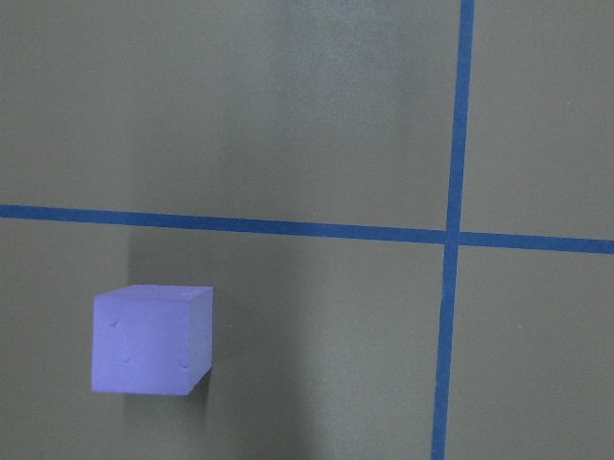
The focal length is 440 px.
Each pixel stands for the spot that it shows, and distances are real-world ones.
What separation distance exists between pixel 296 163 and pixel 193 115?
0.09 m

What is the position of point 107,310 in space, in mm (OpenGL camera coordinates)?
(-124, -51, -275)

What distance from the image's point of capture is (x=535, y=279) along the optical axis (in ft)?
1.08

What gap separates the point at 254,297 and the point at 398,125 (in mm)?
168

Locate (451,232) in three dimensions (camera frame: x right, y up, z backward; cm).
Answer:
(10.7, -0.3, -32.9)

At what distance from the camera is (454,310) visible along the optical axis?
330mm

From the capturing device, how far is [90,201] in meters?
0.34

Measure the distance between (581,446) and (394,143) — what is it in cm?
26.6

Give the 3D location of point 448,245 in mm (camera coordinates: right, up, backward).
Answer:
(105, -13, -329)

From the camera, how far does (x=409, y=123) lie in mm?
329

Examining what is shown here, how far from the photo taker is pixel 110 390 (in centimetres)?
27.4

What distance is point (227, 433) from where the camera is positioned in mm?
334

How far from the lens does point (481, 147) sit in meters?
0.33

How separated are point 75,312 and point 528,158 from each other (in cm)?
36.0

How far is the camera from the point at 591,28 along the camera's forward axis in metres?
0.33

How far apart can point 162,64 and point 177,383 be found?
229 mm

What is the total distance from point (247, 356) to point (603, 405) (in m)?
0.27

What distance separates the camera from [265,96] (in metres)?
0.33
